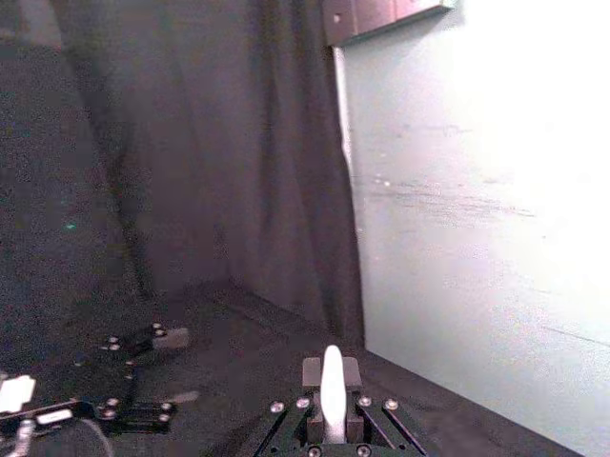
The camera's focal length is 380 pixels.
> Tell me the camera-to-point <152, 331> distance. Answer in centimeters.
37.8 centimeters
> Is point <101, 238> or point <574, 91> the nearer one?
Point <574, 91>
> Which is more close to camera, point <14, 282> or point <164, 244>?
Point <14, 282>
